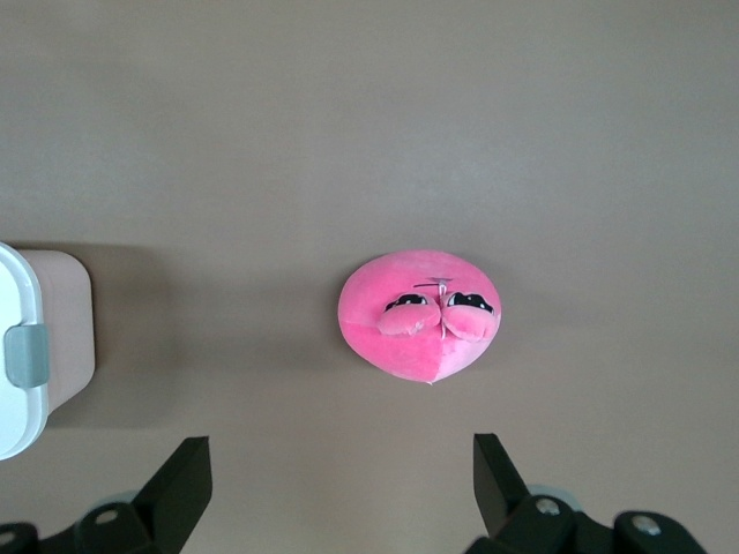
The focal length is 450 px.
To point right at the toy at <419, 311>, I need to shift 6cm right and 0cm up.
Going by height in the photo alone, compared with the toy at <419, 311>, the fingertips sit lower.
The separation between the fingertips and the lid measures 44cm.
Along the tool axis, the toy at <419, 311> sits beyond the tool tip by 25cm.
